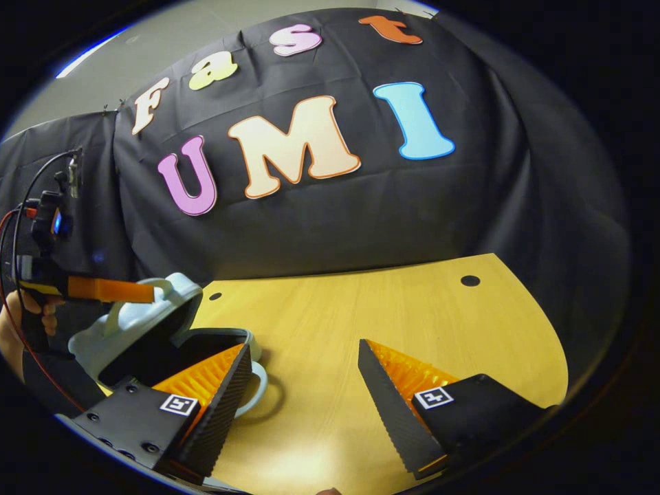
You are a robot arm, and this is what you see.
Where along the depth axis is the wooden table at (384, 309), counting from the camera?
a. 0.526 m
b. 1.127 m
a. 0.526 m
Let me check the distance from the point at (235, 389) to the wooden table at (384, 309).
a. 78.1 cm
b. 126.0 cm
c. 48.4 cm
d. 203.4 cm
c. 48.4 cm
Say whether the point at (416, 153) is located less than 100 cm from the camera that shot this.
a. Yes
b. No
a. Yes
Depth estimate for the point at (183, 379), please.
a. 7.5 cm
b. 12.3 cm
a. 7.5 cm
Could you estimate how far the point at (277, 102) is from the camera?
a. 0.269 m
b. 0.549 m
b. 0.549 m
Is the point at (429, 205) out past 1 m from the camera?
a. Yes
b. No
b. No
